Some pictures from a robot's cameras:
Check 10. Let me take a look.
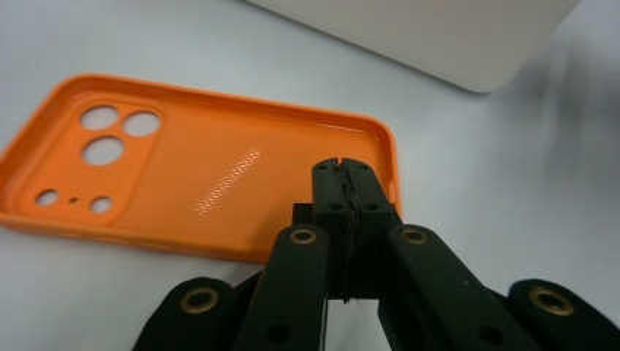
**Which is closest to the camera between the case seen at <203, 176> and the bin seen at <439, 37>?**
the case

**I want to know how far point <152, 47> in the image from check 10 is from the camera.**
182 mm

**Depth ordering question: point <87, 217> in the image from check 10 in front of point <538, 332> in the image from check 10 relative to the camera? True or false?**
false

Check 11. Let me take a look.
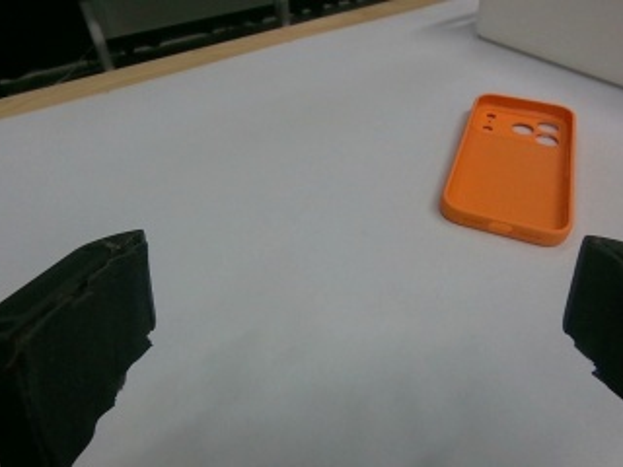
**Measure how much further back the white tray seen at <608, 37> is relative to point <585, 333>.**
281 mm

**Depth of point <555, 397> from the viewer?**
177 mm

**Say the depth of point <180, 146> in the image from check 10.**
143 mm

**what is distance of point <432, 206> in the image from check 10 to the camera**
143 mm

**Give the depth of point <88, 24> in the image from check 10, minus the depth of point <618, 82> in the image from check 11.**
-186 mm

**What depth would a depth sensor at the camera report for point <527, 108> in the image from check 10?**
188 mm

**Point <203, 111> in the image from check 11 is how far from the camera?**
362 mm

